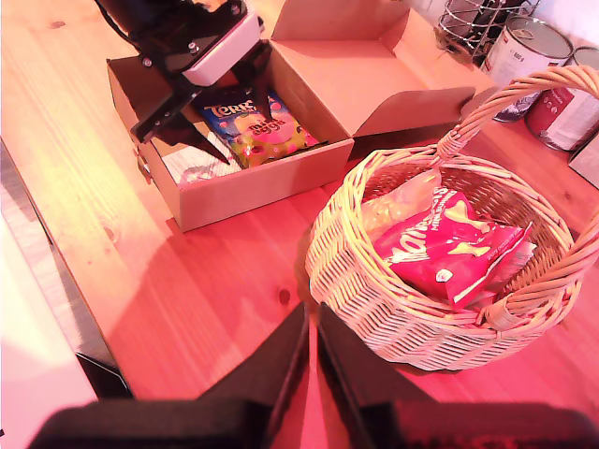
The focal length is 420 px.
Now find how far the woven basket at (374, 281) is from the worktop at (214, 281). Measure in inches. 6.9 inches
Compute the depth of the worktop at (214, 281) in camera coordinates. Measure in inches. 15.9 inches
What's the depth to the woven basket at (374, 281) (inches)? 11.4 inches
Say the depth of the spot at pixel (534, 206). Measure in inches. 15.2 inches
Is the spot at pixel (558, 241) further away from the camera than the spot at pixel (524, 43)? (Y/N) N
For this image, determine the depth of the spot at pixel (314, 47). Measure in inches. 22.8 inches
